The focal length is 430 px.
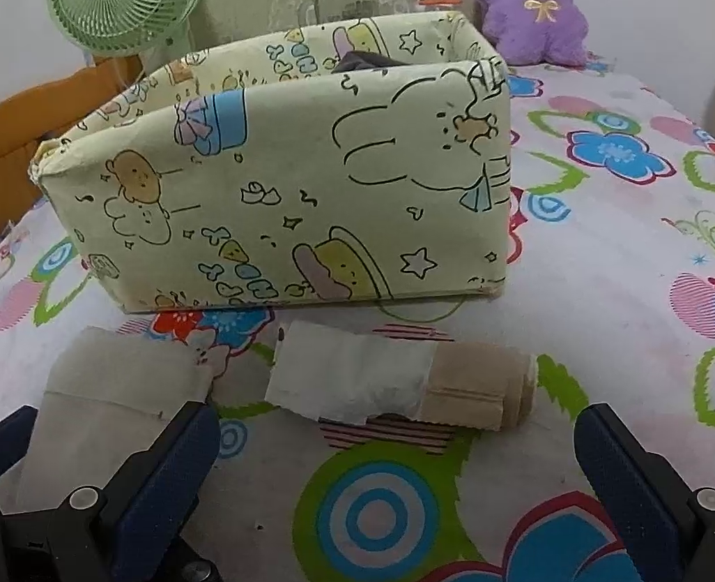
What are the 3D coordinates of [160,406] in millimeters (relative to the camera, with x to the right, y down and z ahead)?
(-71, 41, 139)

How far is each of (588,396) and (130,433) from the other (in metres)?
0.162

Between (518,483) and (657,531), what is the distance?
2.43 inches

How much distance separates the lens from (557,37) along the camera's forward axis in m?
0.405

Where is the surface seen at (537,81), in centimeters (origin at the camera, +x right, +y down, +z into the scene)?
(18.4, -21.8, 38.1)

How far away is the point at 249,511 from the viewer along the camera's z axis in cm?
12.6

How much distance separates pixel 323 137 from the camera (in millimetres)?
128

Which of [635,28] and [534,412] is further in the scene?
[635,28]

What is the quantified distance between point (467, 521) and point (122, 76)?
755 millimetres

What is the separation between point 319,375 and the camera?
0.467 feet

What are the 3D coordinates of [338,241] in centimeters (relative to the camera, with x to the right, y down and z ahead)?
(-0.7, -1.8, 15.8)

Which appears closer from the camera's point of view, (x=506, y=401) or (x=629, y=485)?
(x=629, y=485)

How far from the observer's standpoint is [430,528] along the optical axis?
113mm

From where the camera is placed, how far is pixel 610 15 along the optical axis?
1.570 ft

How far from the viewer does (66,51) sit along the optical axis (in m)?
0.567

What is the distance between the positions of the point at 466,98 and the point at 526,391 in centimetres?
9.4

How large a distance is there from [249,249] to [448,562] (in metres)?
0.131

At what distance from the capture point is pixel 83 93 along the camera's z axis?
59.6 cm

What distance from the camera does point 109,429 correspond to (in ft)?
0.427

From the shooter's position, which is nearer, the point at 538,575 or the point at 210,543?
the point at 538,575

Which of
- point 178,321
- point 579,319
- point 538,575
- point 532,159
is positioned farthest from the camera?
point 532,159

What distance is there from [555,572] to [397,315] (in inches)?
4.58

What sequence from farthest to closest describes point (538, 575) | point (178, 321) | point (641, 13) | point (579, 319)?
point (641, 13)
point (178, 321)
point (579, 319)
point (538, 575)
